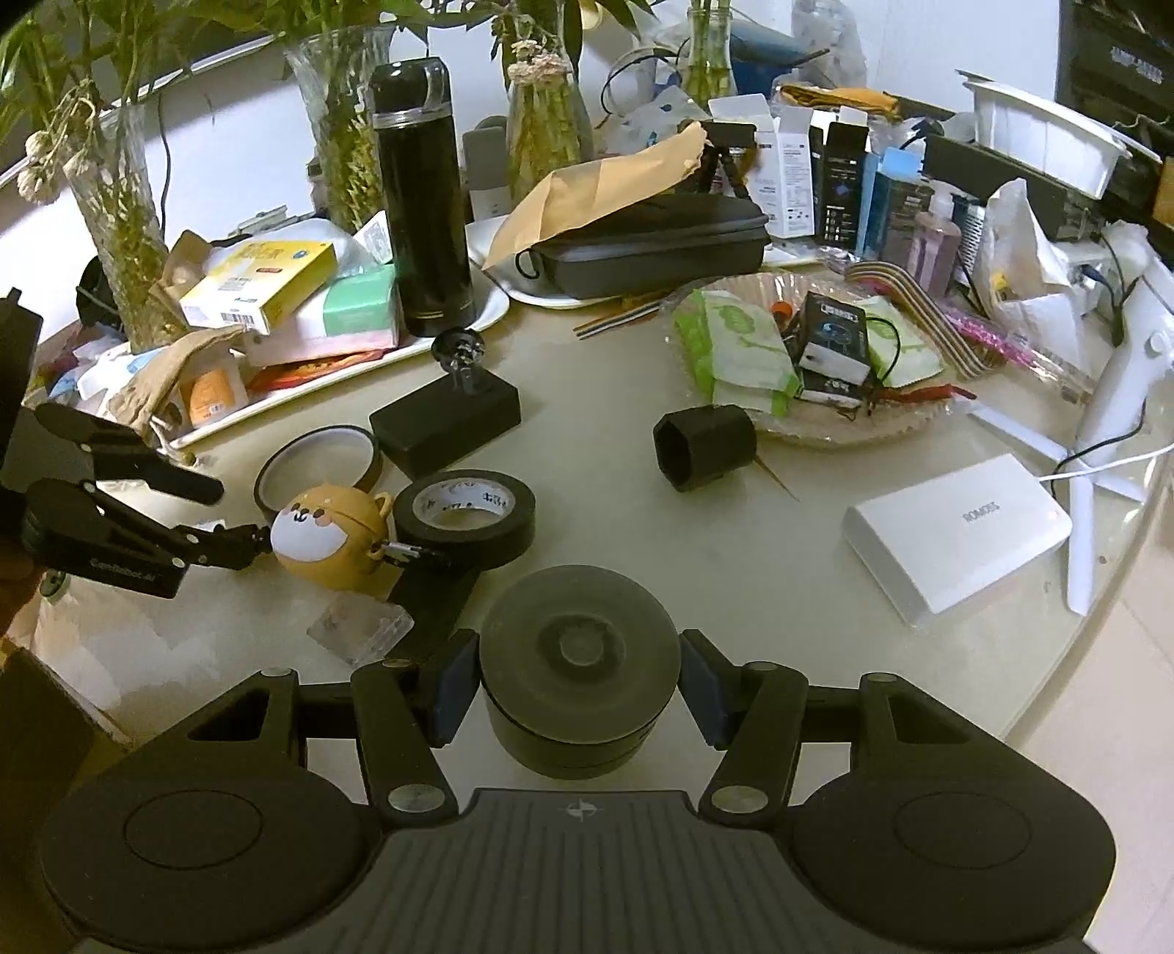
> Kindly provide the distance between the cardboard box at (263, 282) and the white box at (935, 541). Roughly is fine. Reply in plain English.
Around 49 cm.
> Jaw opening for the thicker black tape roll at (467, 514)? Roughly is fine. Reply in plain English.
It measures about 7 cm.
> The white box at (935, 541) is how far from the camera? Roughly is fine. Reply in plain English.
25 cm.
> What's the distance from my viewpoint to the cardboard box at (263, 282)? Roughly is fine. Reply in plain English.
Maybe 36 cm.
